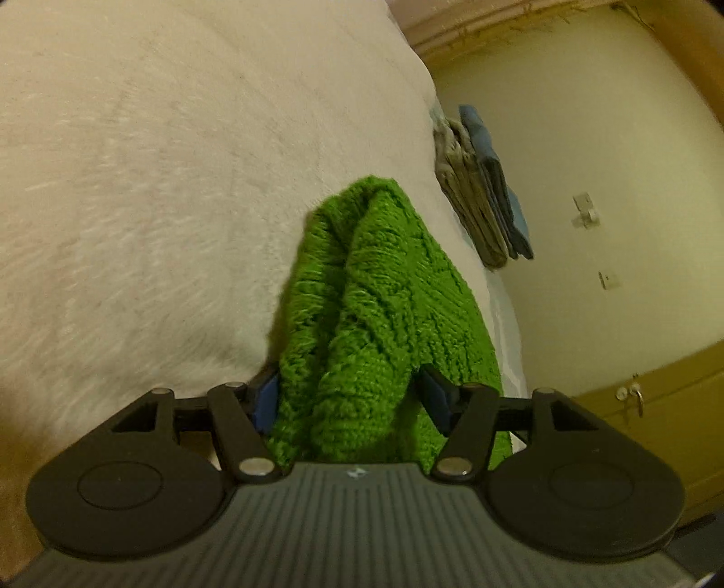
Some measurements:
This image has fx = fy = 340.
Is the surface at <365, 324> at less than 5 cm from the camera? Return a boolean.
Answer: False
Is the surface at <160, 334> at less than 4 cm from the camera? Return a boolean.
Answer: False
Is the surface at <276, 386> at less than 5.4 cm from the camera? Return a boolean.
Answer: False
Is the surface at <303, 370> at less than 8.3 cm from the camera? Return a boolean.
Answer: False
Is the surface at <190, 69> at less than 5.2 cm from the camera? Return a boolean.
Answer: False
